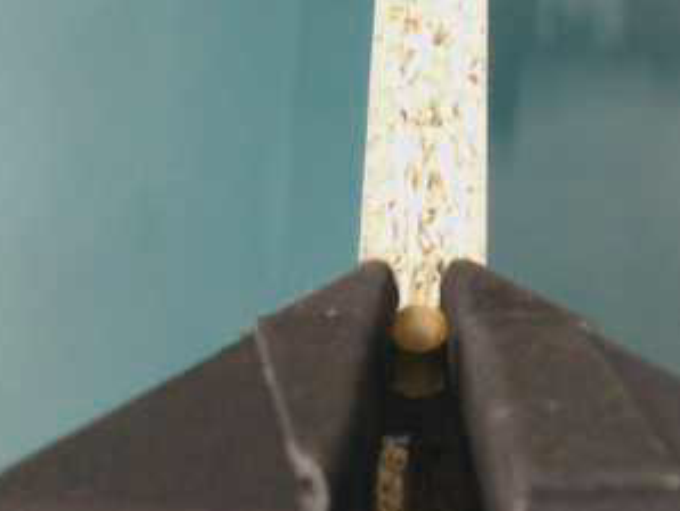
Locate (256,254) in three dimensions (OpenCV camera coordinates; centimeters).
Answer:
(-1.1, 0.0, 19.6)

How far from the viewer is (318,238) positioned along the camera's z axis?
196 millimetres

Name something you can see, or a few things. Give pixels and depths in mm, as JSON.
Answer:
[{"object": "rod", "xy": [423, 322], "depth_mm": 148}]

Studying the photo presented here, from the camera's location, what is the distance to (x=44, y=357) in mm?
192

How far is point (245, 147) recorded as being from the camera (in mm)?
203

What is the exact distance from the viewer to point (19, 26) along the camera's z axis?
0.217 meters

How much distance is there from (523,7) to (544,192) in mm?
30

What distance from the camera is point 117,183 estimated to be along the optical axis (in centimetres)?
20.2

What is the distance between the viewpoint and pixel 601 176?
196mm

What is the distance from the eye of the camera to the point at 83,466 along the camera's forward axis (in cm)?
9.0

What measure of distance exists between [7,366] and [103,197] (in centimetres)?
2.6

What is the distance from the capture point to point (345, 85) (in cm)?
20.7

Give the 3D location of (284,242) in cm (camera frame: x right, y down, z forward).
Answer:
(-0.7, -0.2, 19.6)

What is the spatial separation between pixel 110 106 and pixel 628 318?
77 millimetres

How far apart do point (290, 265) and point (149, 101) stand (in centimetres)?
3.3
